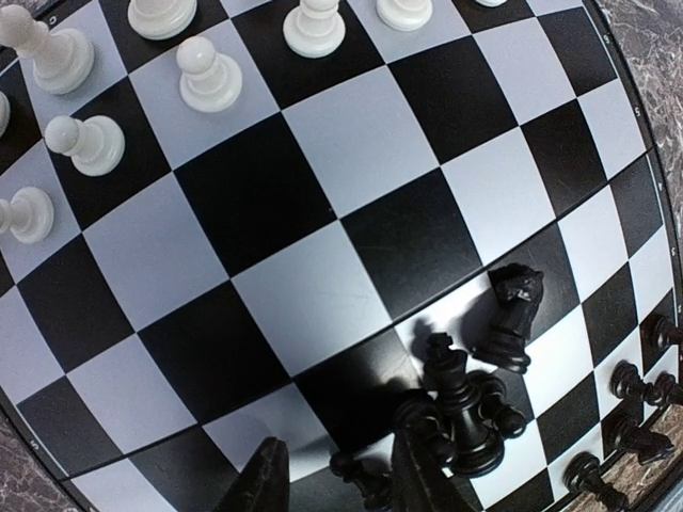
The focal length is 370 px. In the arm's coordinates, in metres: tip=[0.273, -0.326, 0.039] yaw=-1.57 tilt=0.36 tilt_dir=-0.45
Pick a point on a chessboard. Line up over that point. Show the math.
Chessboard: at (238, 288)
Spot straight below the gripper: (339, 444)
Error right in the picture ≈ -0.025 m
Error up in the picture ≈ 0.047 m
Picture right, in the arm's axes = (cos(yaw), sin(yaw)) = (cos(-1.57), sin(-1.57)) = (0.001, -1.000)
Picture up, in the arm's axes = (-sin(yaw), cos(yaw)) = (1.000, 0.001)
Move = error right × picture right + error up × picture up = -0.025 × (0.001, -1.000) + 0.047 × (1.000, 0.001) = (0.047, 0.025) m
Goal = tip + move = (0.273, -0.326) + (0.047, 0.025) = (0.320, -0.301) m
Length of the move = √(0.047² + 0.025²) = 0.053 m
Already lined up (within 0.02 m)? 0.053 ≥ 0.02, so no
